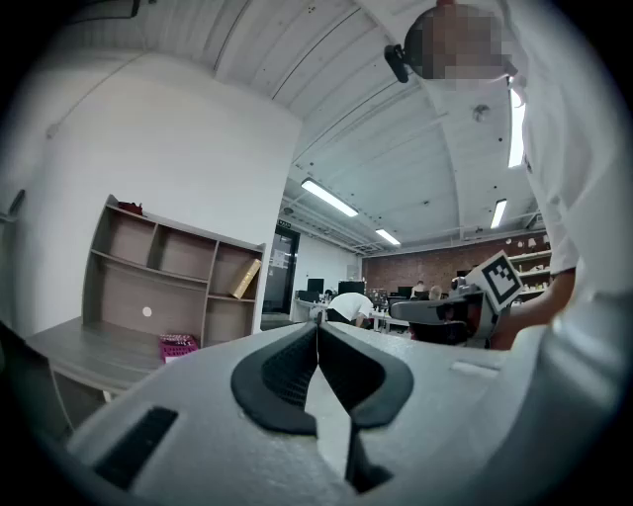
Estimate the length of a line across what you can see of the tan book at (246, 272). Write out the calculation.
Physical span ≈ 21.3 cm
Endpoints: (233, 295), (255, 259)
Span in pixels = √((255 - 233)² + (295 - 259)²) = 42 px
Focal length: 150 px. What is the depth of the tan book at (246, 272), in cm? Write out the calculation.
Distance from the camera = focal length · physical span / span in pixels = 150 · 21.3 / 42 = 76.1 cm
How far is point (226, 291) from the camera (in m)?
0.774
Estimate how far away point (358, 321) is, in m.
1.712
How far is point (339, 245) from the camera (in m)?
5.461
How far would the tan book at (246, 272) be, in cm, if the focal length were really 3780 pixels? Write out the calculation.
Distance from the camera = focal length · physical span / span in pixels = 3780 · 21.3 / 42 = 1917.0 cm
